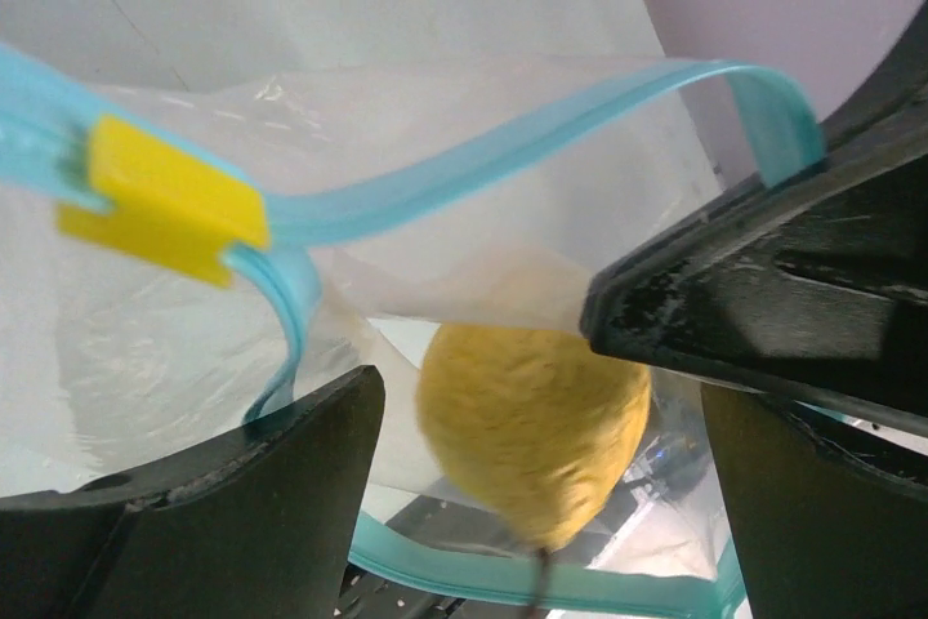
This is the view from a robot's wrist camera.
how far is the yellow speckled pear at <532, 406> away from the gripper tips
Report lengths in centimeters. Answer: The yellow speckled pear at <532, 406> is 0.8 cm away.
